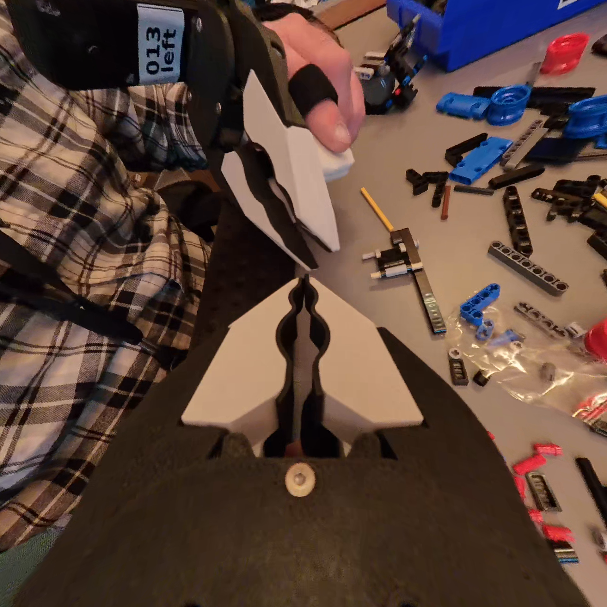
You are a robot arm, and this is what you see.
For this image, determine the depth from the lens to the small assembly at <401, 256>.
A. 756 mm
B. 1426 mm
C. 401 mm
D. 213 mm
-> D
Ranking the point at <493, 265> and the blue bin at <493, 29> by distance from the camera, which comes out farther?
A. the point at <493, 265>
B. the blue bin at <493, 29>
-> B
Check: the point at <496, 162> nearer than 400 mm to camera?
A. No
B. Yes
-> B
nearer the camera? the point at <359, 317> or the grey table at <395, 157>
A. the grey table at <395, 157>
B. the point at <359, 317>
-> B
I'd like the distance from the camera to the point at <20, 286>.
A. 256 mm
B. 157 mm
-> B
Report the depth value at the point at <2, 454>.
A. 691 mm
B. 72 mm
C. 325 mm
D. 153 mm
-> D
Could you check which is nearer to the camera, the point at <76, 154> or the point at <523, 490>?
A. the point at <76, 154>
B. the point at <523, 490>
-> B
